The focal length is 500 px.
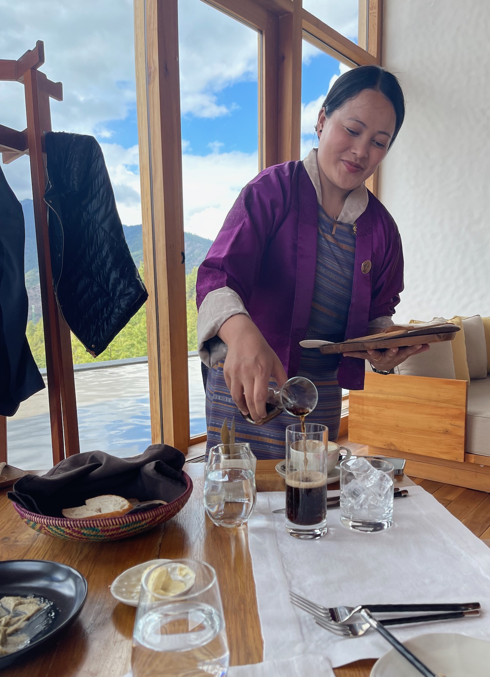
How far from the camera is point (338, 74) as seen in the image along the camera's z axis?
4.06m

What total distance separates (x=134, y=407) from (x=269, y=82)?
2.25m

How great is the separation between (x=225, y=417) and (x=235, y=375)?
55cm

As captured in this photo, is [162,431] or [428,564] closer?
[428,564]

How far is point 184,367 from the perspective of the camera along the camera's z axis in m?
2.74

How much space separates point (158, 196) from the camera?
2590 millimetres

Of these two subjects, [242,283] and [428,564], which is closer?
[428,564]

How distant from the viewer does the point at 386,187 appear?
188 inches

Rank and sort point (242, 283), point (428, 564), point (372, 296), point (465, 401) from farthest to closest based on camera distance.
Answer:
1. point (465, 401)
2. point (372, 296)
3. point (242, 283)
4. point (428, 564)

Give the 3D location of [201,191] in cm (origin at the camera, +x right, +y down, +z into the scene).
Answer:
(-25, -84, 288)

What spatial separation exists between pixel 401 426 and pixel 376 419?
175 mm

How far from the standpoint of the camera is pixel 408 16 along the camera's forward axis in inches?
178

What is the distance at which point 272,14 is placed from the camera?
3266 millimetres

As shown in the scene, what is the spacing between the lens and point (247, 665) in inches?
20.7

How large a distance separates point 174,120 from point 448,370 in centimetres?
213

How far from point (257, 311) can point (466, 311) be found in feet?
11.7

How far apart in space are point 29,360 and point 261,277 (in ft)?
2.60

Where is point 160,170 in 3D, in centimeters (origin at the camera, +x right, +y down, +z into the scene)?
(-43, -86, 256)

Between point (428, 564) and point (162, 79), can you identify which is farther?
point (162, 79)

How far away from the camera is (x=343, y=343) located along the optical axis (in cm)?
106

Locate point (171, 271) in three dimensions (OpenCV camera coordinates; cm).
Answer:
(-38, -35, 265)

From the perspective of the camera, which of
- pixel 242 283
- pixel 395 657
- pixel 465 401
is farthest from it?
pixel 465 401

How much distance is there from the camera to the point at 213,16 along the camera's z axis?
2877 millimetres
